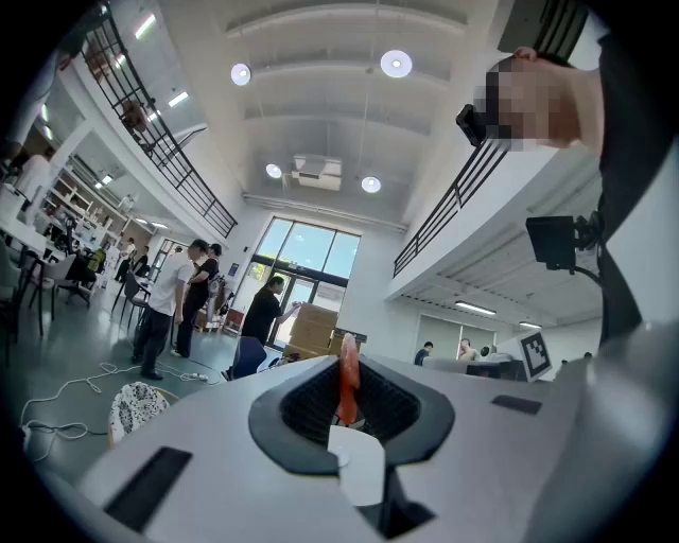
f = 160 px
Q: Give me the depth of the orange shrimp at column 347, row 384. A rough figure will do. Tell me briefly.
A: Roughly 0.1 m from the viewpoint.
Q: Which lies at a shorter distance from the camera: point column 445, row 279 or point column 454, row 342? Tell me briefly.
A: Point column 445, row 279 is closer to the camera.
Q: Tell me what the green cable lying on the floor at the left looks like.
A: The cable on the floor at the left is white, not green, and it lies in loose loops.
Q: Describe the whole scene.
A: A dark-fingered gripper holds an orange-red item in a bright, high-ceilinged indoor space with tall windows and upper railings. Several people stand in the background, one of them beside stacked cardboard boxes, and a person in dark clothing is close by on the right. White cables lie on the floor at the left, near desks and chairs.
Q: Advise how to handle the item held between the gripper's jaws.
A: Grip gently; avoid squeezing it hard.
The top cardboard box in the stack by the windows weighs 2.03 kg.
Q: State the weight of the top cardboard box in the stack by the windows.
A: 2.03 kg
